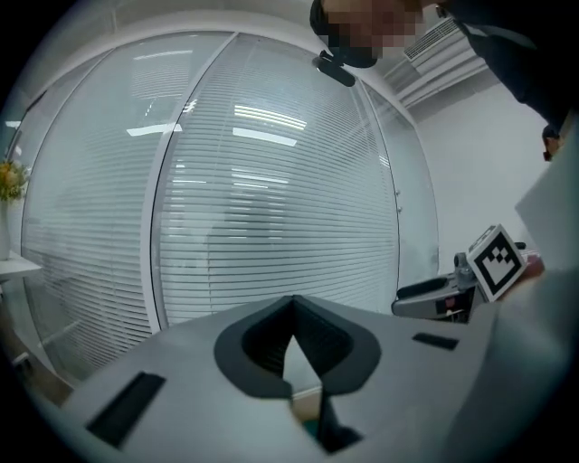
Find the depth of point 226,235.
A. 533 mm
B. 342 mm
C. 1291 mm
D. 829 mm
B
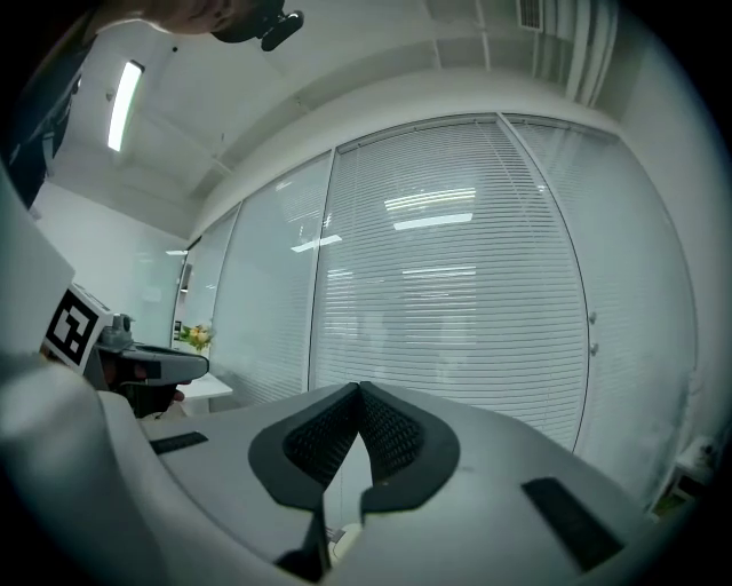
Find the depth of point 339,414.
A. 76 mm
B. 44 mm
A
